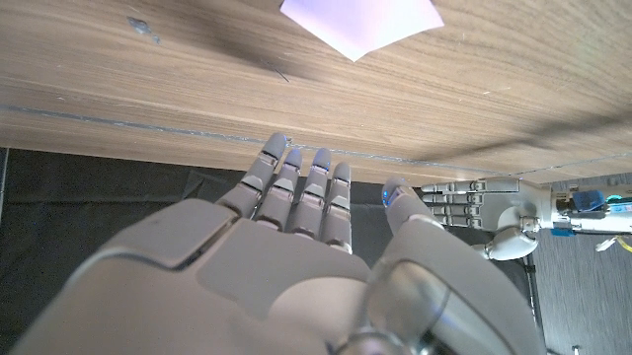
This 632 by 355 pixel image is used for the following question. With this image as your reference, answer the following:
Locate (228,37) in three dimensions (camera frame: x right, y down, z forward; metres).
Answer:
(-0.069, -0.104, 0.167)

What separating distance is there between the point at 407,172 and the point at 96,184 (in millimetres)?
720

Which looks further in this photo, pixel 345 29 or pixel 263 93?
pixel 263 93

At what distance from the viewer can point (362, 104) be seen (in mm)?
254

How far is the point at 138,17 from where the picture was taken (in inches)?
6.02

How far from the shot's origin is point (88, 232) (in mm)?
459

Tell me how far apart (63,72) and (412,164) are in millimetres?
551

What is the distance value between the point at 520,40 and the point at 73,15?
1.043 feet

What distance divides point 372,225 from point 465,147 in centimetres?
39.0

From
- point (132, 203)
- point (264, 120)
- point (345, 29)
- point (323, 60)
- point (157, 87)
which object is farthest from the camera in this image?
point (132, 203)

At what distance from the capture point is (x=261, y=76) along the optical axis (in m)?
0.212

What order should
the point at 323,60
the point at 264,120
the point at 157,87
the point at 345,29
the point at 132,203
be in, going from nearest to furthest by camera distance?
the point at 345,29
the point at 323,60
the point at 157,87
the point at 264,120
the point at 132,203

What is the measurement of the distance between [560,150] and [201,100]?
571 millimetres

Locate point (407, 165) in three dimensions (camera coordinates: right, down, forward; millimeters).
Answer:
(206, -44, 517)

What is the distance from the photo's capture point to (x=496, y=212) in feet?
1.134

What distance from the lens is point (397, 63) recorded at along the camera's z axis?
0.188 m

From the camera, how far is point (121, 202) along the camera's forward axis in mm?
486

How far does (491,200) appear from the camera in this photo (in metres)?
0.351

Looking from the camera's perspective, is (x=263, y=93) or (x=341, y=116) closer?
(x=263, y=93)

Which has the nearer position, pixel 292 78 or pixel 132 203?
pixel 292 78

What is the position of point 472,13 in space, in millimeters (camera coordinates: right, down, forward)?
(98, -102, 141)

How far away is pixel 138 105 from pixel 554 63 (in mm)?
425

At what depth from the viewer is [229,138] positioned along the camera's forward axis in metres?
0.365
